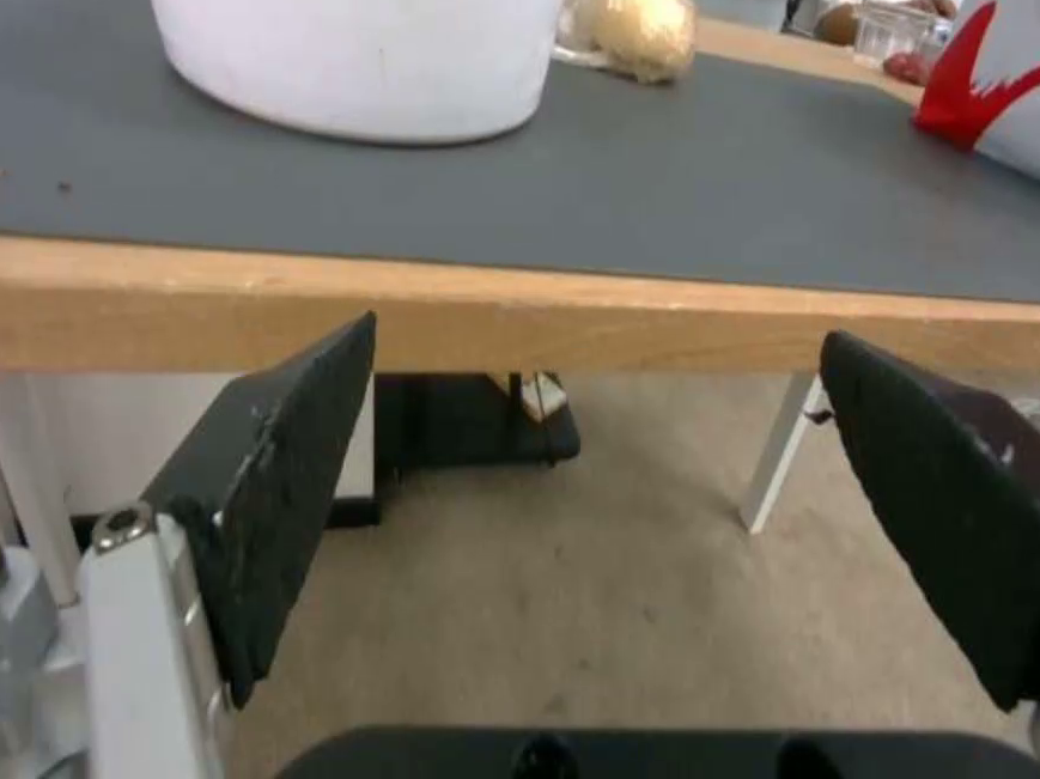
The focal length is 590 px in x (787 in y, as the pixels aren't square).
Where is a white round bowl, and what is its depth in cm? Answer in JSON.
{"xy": [358, 19], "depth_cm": 22.9}
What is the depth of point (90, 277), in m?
0.172
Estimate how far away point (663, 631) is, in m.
1.084
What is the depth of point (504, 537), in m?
1.161
